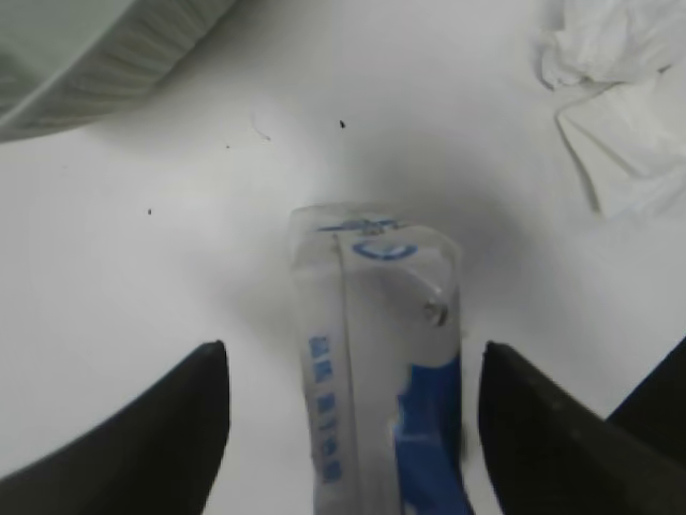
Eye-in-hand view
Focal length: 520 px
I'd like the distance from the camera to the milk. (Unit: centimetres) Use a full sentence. Judging by eye, the milk is 11 centimeters from the camera.
